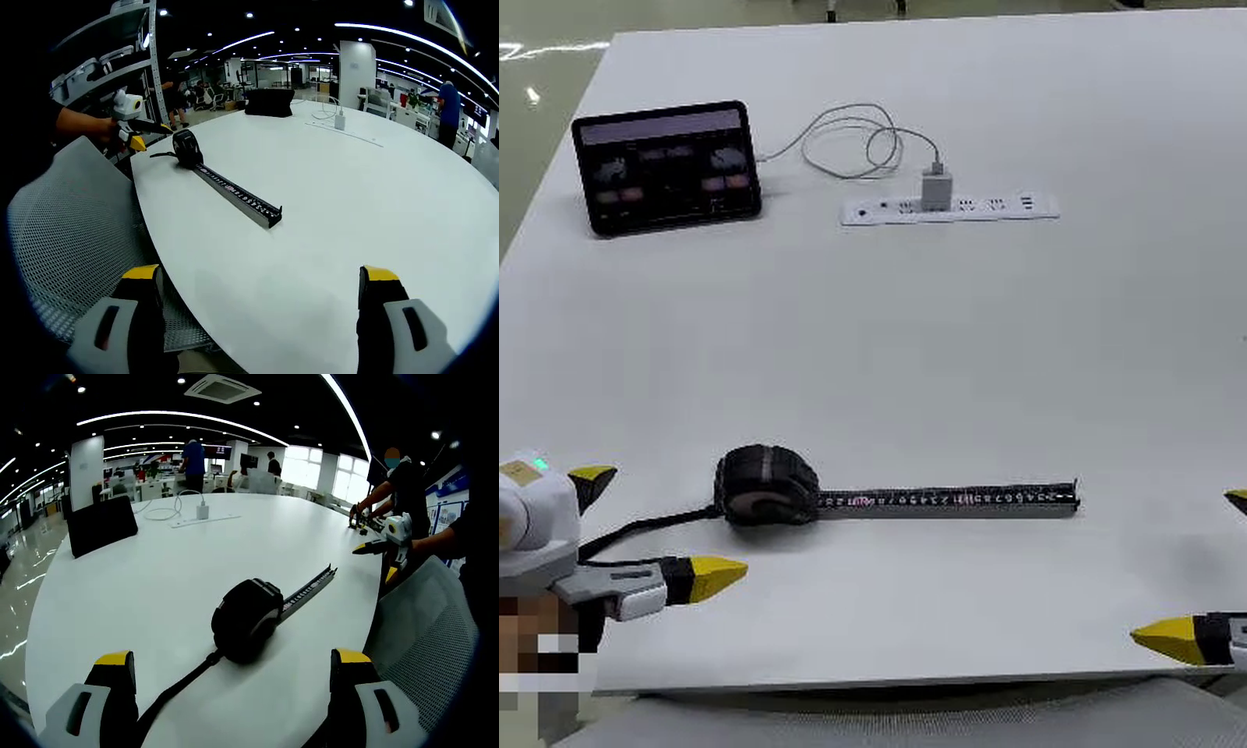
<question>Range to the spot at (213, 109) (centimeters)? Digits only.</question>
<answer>468.1</answer>
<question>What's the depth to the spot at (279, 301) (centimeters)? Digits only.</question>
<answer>13.9</answer>
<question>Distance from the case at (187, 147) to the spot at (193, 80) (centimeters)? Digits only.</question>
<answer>639.6</answer>
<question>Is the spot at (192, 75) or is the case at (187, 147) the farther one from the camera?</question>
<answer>spot at (192, 75)</answer>
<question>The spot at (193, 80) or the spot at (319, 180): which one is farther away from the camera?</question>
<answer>spot at (193, 80)</answer>
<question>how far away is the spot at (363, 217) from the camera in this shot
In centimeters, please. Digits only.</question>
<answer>21.0</answer>
